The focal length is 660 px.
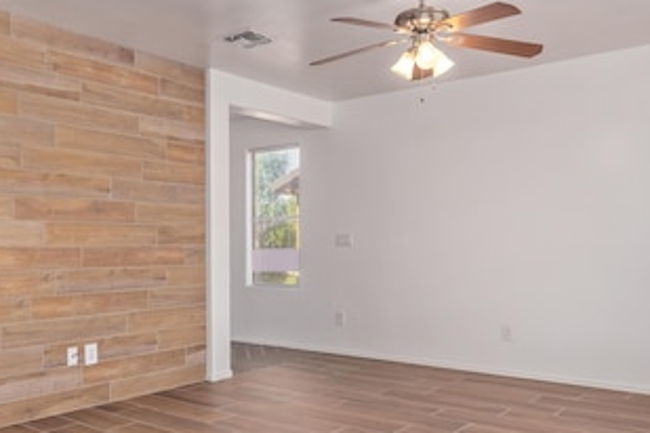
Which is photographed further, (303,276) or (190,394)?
(303,276)

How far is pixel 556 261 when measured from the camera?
527 cm

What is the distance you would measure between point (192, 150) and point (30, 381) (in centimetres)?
205

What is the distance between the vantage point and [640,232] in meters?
4.92

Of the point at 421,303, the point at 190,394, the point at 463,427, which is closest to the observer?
the point at 463,427

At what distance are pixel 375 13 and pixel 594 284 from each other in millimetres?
2647

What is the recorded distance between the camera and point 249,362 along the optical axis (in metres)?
5.86

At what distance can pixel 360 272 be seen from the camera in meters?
6.27

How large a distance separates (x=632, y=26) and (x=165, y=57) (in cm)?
313

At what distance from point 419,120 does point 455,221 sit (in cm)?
96

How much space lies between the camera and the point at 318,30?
168 inches

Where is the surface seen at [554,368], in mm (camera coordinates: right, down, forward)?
(1753, 1185, 5224)

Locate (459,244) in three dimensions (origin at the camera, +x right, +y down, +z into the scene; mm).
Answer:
(1125, 250, 5726)

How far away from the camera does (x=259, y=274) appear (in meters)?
7.10

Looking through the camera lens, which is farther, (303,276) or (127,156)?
(303,276)

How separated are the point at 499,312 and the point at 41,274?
3.54 metres

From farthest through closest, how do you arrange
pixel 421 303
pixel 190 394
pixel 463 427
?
pixel 421 303 > pixel 190 394 > pixel 463 427

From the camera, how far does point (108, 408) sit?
414cm

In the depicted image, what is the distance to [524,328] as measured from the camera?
17.6 feet

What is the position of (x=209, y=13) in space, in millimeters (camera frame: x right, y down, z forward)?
(-688, -1186, 3911)

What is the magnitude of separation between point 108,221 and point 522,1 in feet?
9.48

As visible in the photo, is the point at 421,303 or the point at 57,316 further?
the point at 421,303

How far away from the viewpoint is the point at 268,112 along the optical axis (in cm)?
573
